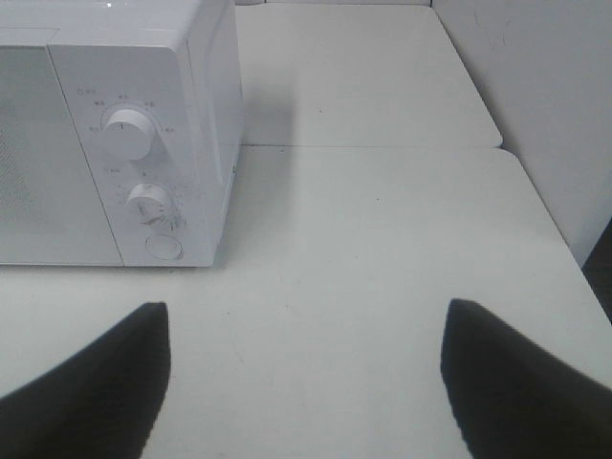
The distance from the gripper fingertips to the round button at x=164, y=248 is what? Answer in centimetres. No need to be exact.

38

